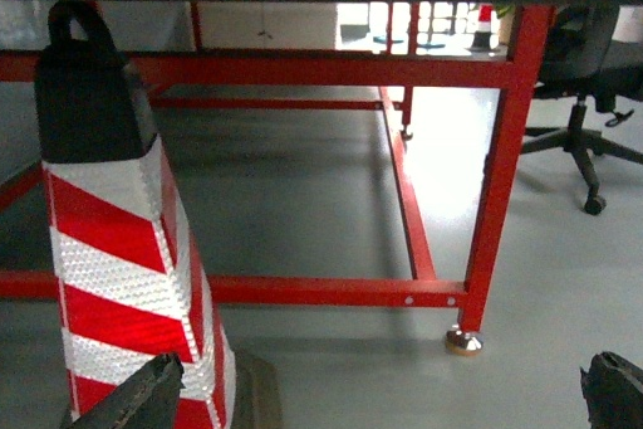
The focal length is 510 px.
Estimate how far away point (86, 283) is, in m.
0.581
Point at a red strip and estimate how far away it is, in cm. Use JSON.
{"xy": [87, 218], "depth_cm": 55.3}
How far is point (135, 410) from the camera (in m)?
0.082
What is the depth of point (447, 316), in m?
1.130
